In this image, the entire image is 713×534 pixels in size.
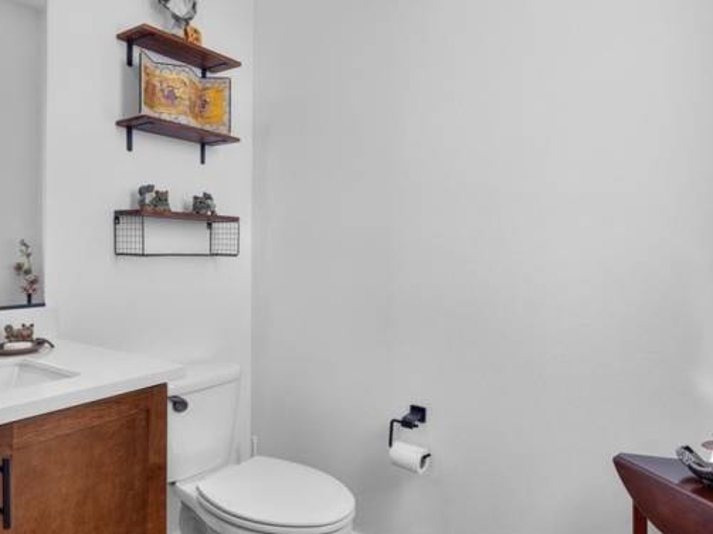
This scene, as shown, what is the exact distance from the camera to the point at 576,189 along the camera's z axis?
1.76 m

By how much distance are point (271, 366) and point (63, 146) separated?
4.12 feet

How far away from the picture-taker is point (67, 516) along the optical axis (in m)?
1.14

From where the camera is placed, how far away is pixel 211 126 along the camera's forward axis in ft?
6.88

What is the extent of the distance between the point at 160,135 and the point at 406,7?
1047mm

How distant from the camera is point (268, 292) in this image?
2.42m

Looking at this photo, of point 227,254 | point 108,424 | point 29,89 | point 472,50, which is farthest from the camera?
point 227,254

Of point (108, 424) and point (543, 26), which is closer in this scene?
point (108, 424)

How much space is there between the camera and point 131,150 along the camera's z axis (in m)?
1.91

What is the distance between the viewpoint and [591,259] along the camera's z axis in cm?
175

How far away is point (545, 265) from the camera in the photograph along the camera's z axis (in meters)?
1.82

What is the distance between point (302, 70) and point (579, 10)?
1.08 metres

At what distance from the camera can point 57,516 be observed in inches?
44.2

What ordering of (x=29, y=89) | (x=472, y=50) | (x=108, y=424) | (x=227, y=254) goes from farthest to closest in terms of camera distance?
(x=227, y=254) → (x=472, y=50) → (x=29, y=89) → (x=108, y=424)

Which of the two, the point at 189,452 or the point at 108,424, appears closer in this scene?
the point at 108,424

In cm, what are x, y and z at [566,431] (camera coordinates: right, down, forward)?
(65, 51, 181)

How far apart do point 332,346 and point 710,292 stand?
1287 mm

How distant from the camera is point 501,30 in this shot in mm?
1858

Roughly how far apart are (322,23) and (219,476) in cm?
178

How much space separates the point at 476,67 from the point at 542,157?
398mm

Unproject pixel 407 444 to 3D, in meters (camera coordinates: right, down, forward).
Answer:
(0.18, 0.65, 2.07)

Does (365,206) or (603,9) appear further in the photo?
(365,206)

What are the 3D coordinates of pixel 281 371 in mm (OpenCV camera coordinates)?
(-335, 459, 2407)
